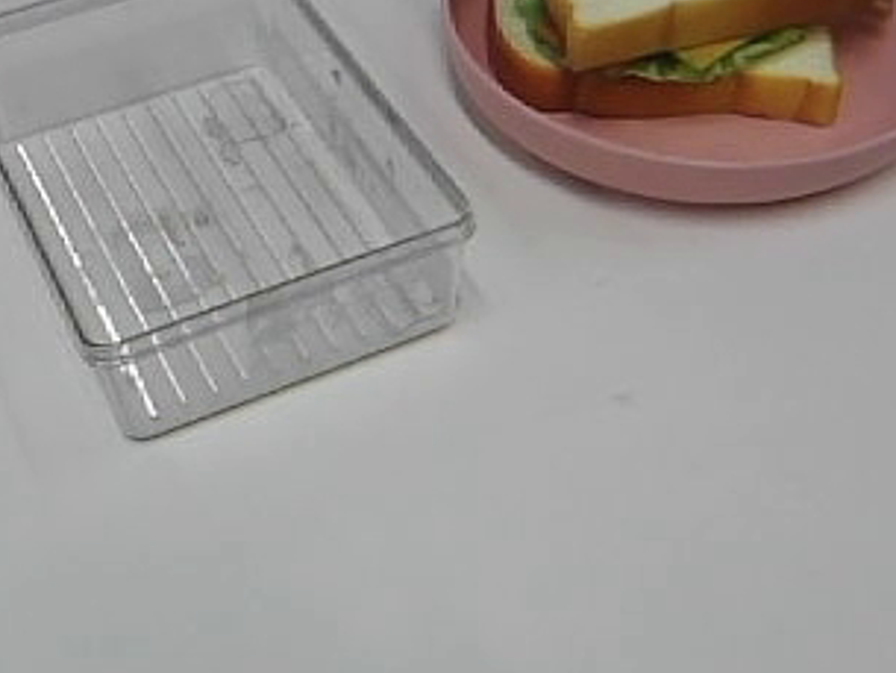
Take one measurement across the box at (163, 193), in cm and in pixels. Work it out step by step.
Actual size ~ 13.7 cm
Opposite edges: (38, 253), (378, 92)
Size in pixels = sqrt((378 - 38)**2 + (253 - 92)**2) = 376 px
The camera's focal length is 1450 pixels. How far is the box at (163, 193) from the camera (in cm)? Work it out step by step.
Distance = focal length * actual size / size in pixels = 1450 * 13.7 / 376 = 52.8 cm
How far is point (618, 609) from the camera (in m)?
0.422
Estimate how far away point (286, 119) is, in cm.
58.0
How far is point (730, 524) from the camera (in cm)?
44.1
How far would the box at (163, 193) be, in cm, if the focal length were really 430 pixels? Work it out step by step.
Distance = focal length * actual size / size in pixels = 430 * 13.7 / 376 = 15.7 cm
